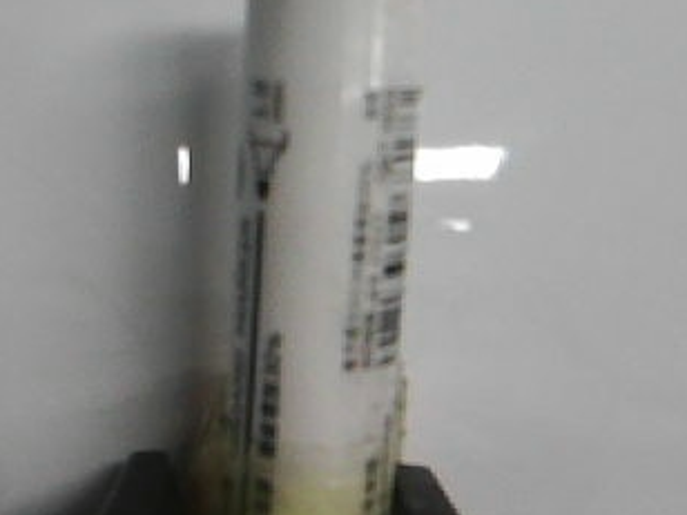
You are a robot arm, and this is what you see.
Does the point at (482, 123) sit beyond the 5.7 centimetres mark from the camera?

Yes.

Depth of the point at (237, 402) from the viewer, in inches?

3.6 inches.

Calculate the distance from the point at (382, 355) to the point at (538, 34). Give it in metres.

0.048 metres.

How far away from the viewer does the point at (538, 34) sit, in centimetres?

12.2 centimetres.

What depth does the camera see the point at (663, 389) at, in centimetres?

13.6 centimetres.

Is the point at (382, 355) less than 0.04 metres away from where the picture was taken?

No.

